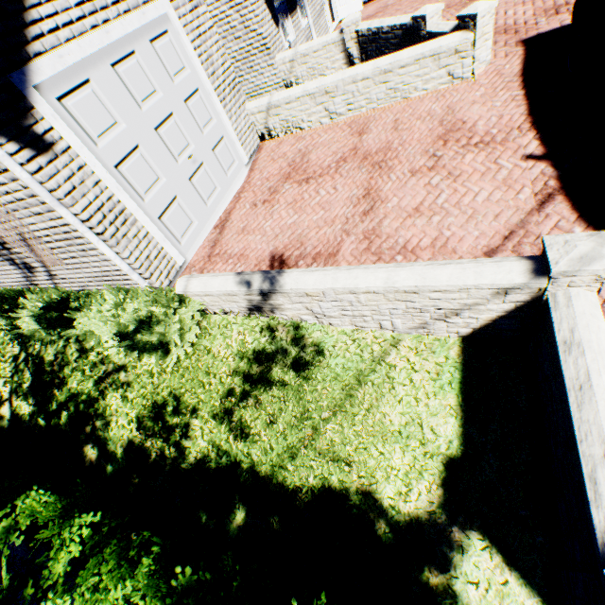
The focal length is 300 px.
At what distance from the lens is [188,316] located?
15.0 feet

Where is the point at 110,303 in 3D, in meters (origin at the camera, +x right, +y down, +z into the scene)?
(-3.19, 0.02, 5.02)

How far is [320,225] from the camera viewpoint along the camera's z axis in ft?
17.8

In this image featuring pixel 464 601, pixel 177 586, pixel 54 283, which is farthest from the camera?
pixel 54 283

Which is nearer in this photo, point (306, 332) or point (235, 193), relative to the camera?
point (306, 332)

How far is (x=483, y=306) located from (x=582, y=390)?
1187mm

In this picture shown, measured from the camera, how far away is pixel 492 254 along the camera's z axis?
4.16 meters

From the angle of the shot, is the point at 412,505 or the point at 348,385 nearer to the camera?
the point at 412,505

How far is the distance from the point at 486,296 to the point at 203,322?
163 inches

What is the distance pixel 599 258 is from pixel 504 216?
2064mm

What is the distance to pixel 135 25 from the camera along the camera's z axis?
183 inches

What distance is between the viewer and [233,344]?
4.72 m

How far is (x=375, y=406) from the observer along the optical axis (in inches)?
147

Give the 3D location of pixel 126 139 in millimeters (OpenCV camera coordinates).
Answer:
(-2661, -2462, 4566)

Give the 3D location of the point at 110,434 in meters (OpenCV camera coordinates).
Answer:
(-3.18, 2.18, 5.00)

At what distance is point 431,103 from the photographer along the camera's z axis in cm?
594

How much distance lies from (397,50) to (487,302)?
6910 mm

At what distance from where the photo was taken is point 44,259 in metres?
5.21

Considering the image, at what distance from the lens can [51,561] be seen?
2.85m

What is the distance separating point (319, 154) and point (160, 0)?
3.65 metres

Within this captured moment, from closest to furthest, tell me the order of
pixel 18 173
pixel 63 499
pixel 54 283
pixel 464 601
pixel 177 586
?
pixel 177 586, pixel 464 601, pixel 18 173, pixel 63 499, pixel 54 283

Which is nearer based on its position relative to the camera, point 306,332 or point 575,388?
point 575,388

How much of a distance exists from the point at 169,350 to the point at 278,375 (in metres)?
1.92
